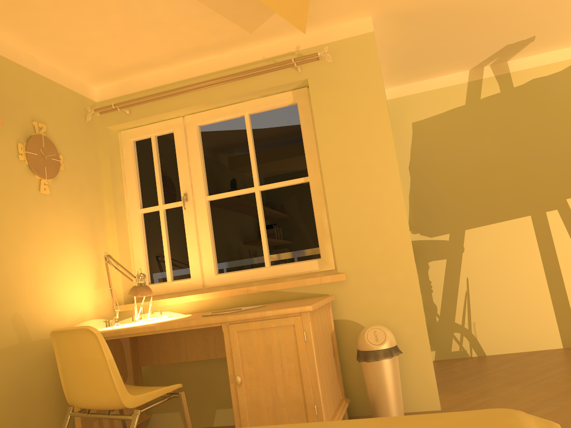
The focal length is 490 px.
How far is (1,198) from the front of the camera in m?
2.57

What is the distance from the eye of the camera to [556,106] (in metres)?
4.08

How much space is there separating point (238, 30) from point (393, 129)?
6.17 feet

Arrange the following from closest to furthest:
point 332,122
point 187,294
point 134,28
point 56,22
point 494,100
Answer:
point 56,22 → point 134,28 → point 332,122 → point 187,294 → point 494,100

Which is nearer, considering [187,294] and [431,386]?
[431,386]

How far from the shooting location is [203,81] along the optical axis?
336 cm

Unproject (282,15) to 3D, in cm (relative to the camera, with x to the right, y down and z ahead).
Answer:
(-1, -99, 247)

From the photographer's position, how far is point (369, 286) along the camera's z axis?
297 centimetres

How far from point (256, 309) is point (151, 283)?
44.8 inches

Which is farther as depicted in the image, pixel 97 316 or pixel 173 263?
pixel 173 263

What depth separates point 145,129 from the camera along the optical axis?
11.8ft

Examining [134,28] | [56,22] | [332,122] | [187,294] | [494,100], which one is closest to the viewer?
[56,22]

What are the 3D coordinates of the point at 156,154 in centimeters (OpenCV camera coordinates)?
(-93, -43, 356)

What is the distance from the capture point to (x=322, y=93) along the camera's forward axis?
3144 mm

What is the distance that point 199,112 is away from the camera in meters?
3.49

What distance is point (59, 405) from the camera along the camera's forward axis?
8.92ft

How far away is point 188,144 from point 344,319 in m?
1.63

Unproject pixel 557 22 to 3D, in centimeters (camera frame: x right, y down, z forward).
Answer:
(197, -139, 358)

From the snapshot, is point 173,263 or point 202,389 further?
point 173,263

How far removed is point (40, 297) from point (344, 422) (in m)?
1.99

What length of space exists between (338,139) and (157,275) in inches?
62.3

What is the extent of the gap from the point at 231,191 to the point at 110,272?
0.99m

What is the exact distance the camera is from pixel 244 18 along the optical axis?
9.57 feet
